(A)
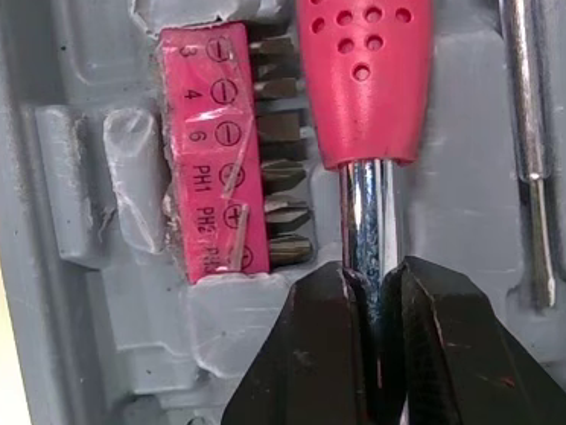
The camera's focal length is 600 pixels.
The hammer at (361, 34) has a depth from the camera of 9.6 cm.
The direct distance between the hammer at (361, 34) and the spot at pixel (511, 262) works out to 5.1 cm.
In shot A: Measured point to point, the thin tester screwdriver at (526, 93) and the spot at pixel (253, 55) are 5.2 cm apart.
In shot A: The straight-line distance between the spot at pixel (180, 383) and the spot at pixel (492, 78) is 8.8 cm.
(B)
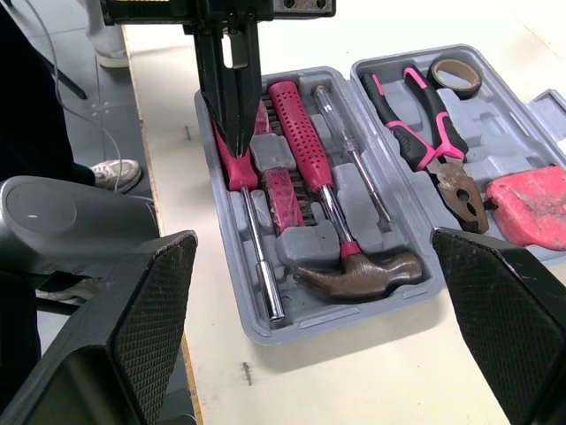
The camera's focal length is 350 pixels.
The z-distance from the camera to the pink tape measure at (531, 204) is 21.8 cm.
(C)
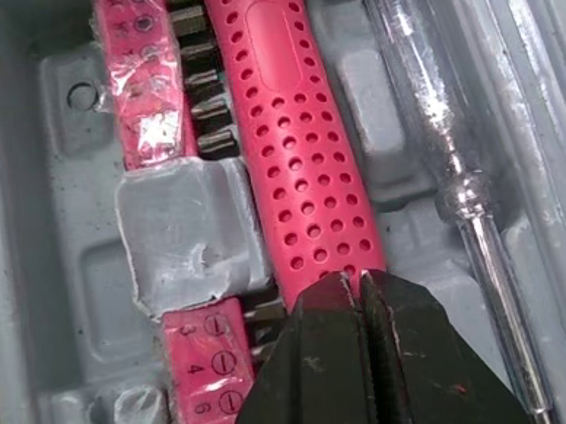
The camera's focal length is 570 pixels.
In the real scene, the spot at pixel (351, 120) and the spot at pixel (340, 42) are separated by 2.0 cm, point to point.
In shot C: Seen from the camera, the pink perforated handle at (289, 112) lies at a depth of 11.9 cm.
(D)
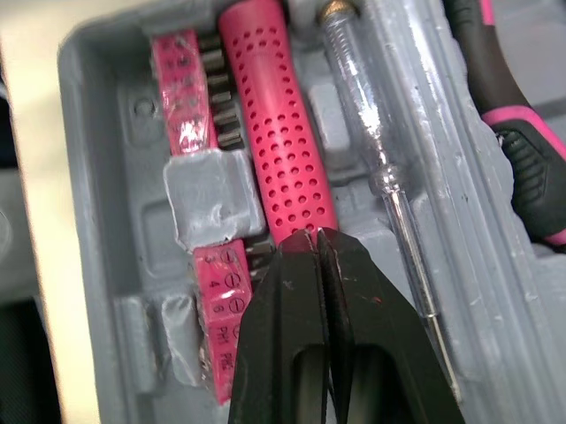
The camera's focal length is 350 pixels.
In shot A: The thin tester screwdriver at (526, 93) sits 10.9 cm from the camera.
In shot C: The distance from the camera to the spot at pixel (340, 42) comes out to 13.4 cm.
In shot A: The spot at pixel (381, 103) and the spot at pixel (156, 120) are 4.7 cm apart.
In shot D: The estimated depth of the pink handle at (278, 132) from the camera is 11.0 cm.
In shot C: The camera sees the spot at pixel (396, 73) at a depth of 12.5 cm.
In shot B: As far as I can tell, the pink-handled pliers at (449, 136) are 25.1 cm from the camera.
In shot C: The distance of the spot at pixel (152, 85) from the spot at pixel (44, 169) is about 3.5 cm.
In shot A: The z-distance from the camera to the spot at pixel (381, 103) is 9.7 cm.
